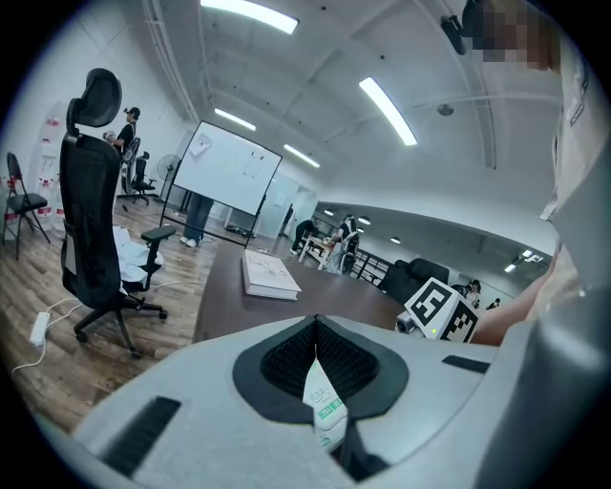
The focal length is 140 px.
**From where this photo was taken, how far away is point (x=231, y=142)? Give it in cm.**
That's 144.4cm.

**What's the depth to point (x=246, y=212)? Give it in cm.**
About 179.4cm.

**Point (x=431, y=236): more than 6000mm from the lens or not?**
No.

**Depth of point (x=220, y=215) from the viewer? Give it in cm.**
The depth is 408.6cm.

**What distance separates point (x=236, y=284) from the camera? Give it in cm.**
That's 39.3cm.

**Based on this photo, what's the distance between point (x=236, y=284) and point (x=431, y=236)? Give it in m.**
Close to 5.443m.

